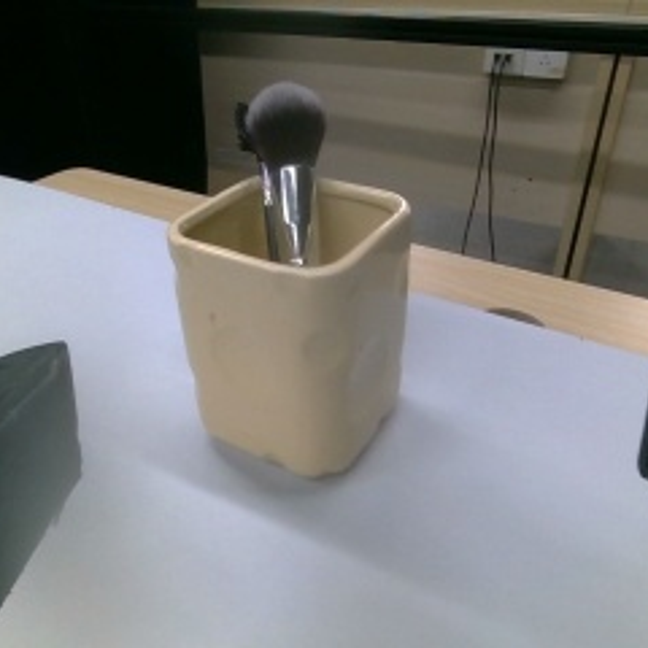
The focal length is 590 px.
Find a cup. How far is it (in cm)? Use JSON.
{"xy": [290, 330], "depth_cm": 21.2}
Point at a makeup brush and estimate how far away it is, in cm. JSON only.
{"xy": [287, 114], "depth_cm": 24.6}
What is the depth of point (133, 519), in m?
0.250
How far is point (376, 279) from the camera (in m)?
0.226
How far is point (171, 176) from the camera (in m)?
1.447
